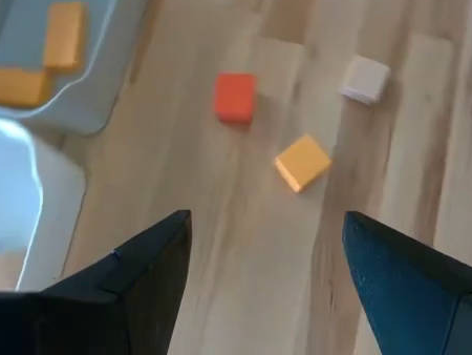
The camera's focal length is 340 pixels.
The side of the image the pale cube at <365, 79> must move toward to reach the red cube at <235, 96> is the left.
In camera directions, the pale cube at <365, 79> must be moved to the orange cube at <302, 162> by 6cm to the left, 7cm down and 2cm back.
For the red cube at <235, 96> versus the orange cube at <302, 162> in the camera frame, the vertical direction is up.
